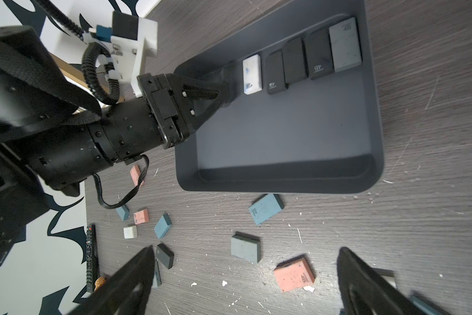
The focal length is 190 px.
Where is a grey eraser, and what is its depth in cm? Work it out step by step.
Position in the image: (345, 45)
Edges: (341, 21), (348, 68)
Size in pixels = √((348 − 341)² + (68 − 21)²) = 48 px
Real size ≈ 4.9 cm
Distance from the camera = focal length × real size / size in pixels = 190 × 4.9 / 48 = 19.4 cm
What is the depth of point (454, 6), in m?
0.16
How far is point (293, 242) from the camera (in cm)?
23.7
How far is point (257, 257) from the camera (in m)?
0.26
